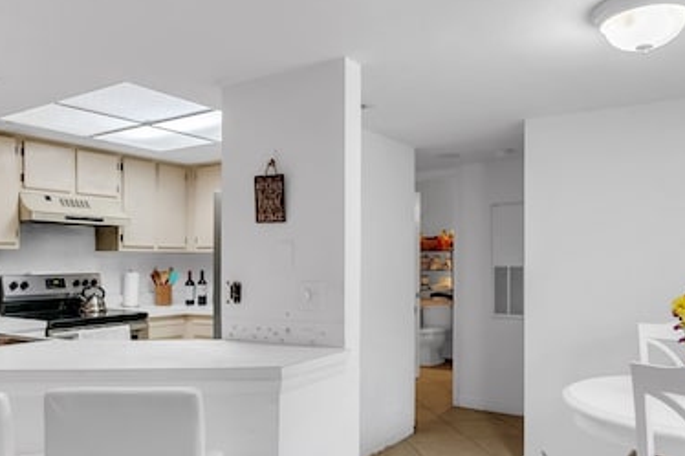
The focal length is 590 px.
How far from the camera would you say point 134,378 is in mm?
1978

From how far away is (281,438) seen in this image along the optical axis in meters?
2.10

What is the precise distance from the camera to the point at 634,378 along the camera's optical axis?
1.78 metres

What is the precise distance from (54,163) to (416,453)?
3312mm

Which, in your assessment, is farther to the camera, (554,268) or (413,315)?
(413,315)

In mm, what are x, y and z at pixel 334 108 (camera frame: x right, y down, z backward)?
(-39, -519, -2652)

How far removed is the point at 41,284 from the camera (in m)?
4.39

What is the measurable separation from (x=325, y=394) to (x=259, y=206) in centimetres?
95

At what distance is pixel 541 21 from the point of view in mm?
2276

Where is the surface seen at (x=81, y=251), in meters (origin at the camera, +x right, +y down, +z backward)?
(-2.12, 0.20, -4.71)

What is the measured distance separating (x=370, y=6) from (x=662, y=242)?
2.23 m

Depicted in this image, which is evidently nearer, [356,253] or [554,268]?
[356,253]

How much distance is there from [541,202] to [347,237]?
5.45ft

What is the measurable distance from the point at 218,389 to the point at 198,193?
11.1 feet

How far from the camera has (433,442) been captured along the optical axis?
14.0 ft

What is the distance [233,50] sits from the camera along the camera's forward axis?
2.51m

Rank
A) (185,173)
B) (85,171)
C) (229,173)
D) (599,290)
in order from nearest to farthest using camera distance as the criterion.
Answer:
(229,173), (599,290), (85,171), (185,173)

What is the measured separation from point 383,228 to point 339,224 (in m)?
1.63

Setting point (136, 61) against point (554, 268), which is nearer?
point (136, 61)

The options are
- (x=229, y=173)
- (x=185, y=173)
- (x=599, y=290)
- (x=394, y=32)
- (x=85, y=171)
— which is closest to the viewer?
(x=394, y=32)

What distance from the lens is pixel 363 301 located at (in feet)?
13.1

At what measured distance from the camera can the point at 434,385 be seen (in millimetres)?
6465

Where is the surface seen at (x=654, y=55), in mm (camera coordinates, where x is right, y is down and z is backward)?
(1360, -742, -2673)
